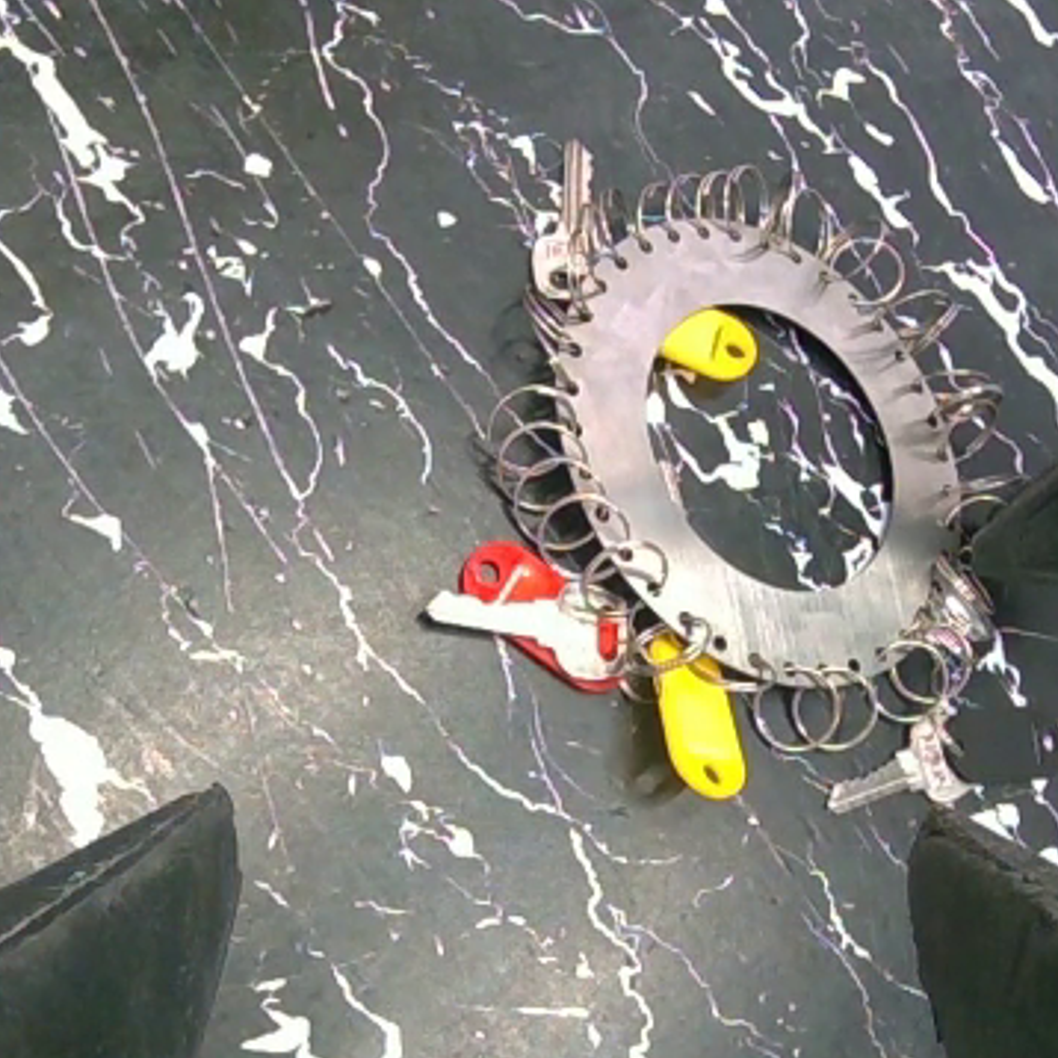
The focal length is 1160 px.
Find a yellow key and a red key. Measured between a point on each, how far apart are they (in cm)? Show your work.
Yellow key: at (695, 725), depth ~ 28.5 cm
Red key: at (503, 589), depth ~ 28.4 cm
Difference across the image ~ 5.8 cm
Depth difference = 28.5 - 28.4 = 0.1 cm
Straight-line distance = sqrt(difference across the image**2 + depth difference**2) = sqrt(5.8**2 + 0.1**2) = 5.8 cm
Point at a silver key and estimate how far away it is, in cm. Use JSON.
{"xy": [902, 766], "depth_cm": 32.5}
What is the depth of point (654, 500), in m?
0.31
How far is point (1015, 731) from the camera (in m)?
0.35
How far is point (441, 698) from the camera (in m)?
0.27
